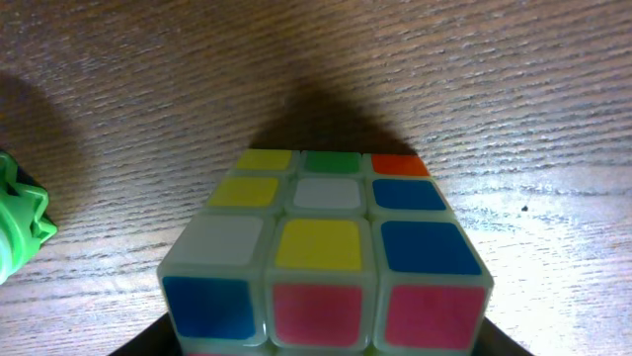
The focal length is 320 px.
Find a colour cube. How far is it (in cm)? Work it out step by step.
Position in the image: (323, 261)
Edges: (170, 252), (475, 252)
Span in pixels = 475 − 170 = 305 px
Physical span ≈ 5.7 cm
Depth = focal length × physical span ÷ span in pixels = 320 × 5.7 ÷ 305 = 6.0 cm
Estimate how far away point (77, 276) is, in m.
0.137
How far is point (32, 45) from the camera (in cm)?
9.7
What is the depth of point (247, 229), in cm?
6.6
